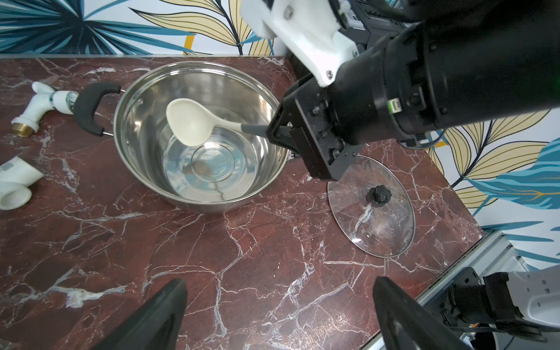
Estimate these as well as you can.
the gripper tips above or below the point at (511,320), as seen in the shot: above
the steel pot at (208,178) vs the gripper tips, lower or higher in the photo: higher
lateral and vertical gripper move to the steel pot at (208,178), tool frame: 141 mm left and 96 mm down
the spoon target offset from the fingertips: 152 mm left, 12 mm up and 278 mm forward
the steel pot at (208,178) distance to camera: 393 mm
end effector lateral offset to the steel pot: 141 mm left
